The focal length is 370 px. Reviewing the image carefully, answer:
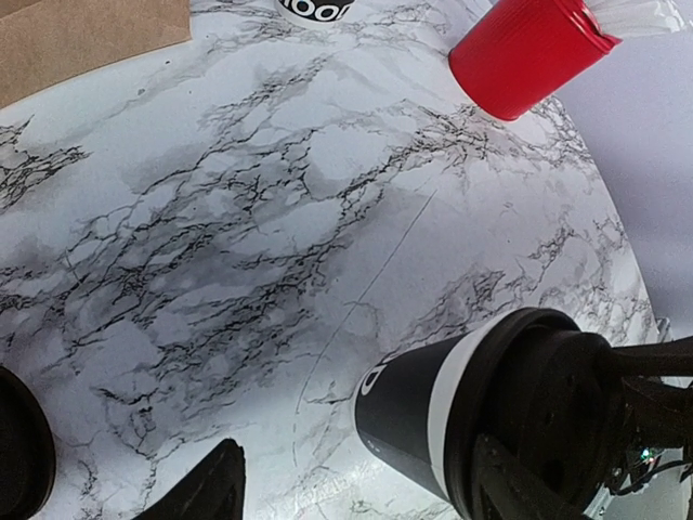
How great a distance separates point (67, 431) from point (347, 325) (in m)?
0.17

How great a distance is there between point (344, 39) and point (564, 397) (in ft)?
1.02

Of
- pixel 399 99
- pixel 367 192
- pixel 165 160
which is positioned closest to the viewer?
pixel 165 160

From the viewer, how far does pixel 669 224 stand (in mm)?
400

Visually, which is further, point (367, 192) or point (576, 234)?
point (576, 234)

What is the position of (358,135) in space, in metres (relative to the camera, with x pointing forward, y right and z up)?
(0.253, 0.004, 0.095)

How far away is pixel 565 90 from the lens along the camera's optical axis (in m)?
0.46

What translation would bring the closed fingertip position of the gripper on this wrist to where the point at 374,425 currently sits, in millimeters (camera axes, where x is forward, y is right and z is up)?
(68, 9, -21)

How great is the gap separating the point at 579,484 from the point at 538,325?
6.2 centimetres

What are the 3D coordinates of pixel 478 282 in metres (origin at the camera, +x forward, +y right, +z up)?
(0.263, 0.094, -0.011)

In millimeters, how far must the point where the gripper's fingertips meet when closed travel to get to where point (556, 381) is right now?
65

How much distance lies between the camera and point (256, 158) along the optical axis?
0.22 metres

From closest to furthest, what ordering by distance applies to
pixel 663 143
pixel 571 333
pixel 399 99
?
pixel 571 333 → pixel 399 99 → pixel 663 143

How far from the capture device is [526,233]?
12.02 inches

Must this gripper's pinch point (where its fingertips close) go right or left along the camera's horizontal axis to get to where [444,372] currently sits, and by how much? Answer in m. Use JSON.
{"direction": "right", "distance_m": 0.029}

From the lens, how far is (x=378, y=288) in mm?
227

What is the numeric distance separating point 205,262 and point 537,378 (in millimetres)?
166

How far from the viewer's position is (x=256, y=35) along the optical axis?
0.24 m

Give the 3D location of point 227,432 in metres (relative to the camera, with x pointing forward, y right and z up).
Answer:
(0.168, -0.065, -0.085)

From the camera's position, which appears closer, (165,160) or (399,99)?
(165,160)

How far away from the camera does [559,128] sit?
40.1cm

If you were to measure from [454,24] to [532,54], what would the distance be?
15.7cm

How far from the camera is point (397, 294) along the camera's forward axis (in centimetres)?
23.1

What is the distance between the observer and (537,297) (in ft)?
0.95

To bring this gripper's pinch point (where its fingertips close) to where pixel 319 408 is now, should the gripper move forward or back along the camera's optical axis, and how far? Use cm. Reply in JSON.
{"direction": "forward", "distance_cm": 9.9}

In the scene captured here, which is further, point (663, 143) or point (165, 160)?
point (663, 143)

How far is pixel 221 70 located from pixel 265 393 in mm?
214
